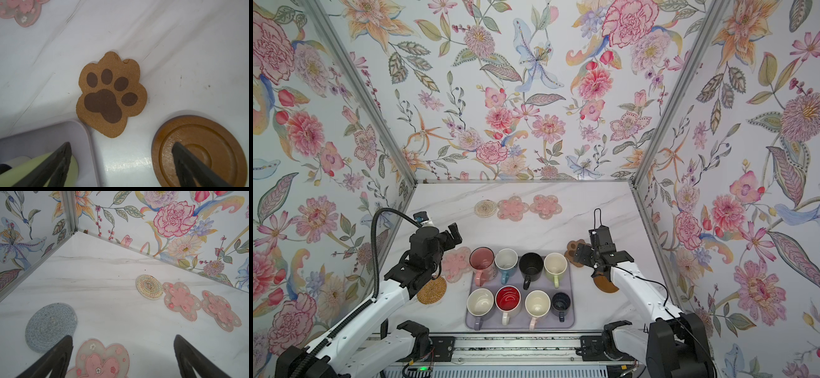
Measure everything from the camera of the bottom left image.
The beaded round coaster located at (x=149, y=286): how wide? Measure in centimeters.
around 10.7 cm
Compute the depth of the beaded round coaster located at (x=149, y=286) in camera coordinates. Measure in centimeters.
around 39.2 cm
